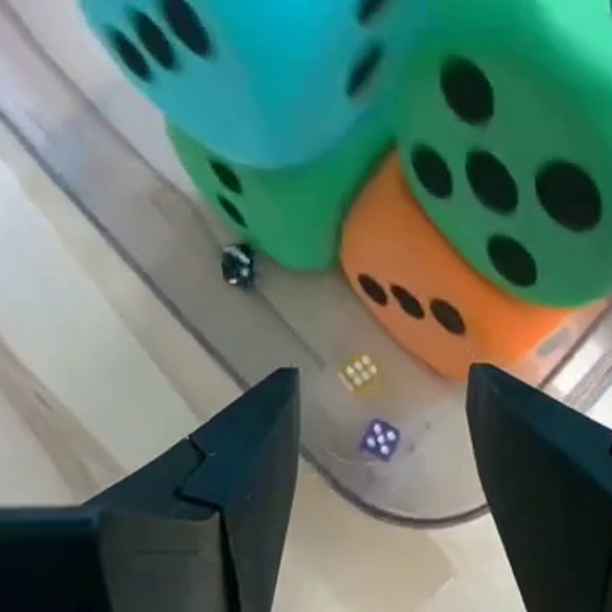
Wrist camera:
In the image, the green die at pixel (611, 116) is, relative to the orange die at pixel (459, 323), on the right.
toward the green die at pixel (611, 116), the camera-relative depth direction for the tiny purple die at pixel (381, 441): closer
The horizontal direction the tiny purple die at pixel (381, 441) must move in the image to reach the green die at pixel (611, 116) is right.
the depth move for the green die at pixel (611, 116) to reach the orange die at pixel (459, 323), relative to the camera, is farther
